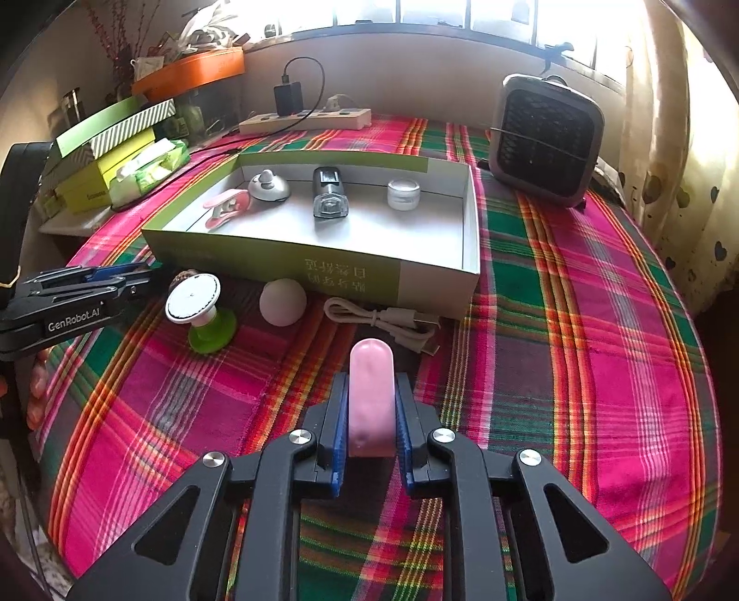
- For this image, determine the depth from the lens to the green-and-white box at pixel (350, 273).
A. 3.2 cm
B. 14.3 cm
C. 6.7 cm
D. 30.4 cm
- B. 14.3 cm
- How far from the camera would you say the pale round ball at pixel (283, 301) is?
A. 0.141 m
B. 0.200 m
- A. 0.141 m
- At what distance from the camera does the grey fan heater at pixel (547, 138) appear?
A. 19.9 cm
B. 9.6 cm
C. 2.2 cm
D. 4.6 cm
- A. 19.9 cm
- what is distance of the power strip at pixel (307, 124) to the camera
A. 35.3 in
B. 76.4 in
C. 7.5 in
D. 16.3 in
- D. 16.3 in
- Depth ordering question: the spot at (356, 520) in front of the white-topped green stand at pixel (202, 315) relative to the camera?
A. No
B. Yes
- B. Yes
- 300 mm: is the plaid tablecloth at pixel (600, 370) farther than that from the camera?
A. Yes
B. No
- B. No
